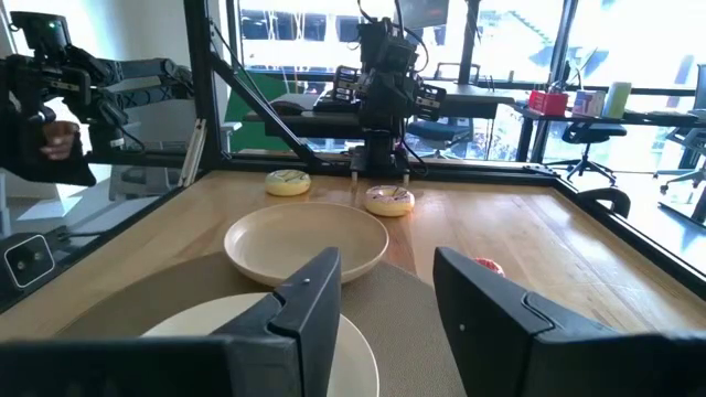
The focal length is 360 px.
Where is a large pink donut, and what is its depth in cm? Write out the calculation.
Position in the image: (388, 199)
Endpoints: (364, 201), (414, 201)
Size in the image = 414 - 364 = 50 px
Real size ~ 8.1 cm
Distance = focal length * real size / size in the image = 360 * 8.1 / 50 = 58.3 cm
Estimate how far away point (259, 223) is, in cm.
47.9
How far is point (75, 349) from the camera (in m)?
0.04
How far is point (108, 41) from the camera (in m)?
2.68
